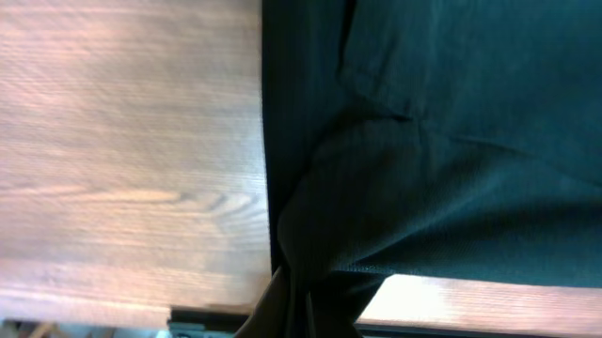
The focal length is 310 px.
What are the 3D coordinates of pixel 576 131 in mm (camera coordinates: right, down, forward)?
(203, -28, 224)

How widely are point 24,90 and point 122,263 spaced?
0.701ft

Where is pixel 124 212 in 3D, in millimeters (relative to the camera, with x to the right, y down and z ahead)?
(-185, 45, 316)

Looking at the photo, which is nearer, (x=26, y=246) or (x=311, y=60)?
(x=311, y=60)

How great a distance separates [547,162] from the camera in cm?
23.8

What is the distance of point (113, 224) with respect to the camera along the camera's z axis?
327 millimetres

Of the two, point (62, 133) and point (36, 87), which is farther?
point (62, 133)

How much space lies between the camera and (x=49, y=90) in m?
0.244

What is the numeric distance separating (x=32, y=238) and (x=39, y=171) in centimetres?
11.4

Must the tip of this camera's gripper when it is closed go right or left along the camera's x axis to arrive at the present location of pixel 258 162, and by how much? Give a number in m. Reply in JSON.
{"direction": "left", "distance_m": 0.038}

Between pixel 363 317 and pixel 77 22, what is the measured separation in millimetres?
419

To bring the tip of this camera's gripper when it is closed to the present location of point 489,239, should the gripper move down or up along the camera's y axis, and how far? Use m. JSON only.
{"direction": "down", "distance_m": 0.032}

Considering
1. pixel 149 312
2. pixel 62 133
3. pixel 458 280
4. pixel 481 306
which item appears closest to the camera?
pixel 62 133

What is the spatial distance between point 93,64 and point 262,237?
8.36 inches

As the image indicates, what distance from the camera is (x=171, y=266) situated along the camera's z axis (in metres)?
0.360

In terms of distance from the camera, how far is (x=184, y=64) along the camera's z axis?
0.224 m

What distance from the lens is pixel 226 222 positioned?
0.313 meters

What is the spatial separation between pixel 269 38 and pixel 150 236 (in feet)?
0.824

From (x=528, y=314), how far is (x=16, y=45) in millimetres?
573

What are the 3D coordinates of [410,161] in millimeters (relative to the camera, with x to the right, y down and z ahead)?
(84, -6, 235)

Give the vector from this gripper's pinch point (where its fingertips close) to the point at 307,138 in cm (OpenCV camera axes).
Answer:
(0.5, -5.9, 14.9)

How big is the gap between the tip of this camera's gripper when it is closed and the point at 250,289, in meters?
0.310

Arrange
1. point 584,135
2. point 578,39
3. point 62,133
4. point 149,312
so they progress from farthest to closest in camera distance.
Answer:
1. point 149,312
2. point 62,133
3. point 584,135
4. point 578,39

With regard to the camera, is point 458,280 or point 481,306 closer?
point 458,280

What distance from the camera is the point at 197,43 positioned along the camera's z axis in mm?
216

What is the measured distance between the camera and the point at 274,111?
236 mm

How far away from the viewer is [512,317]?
37.2 centimetres
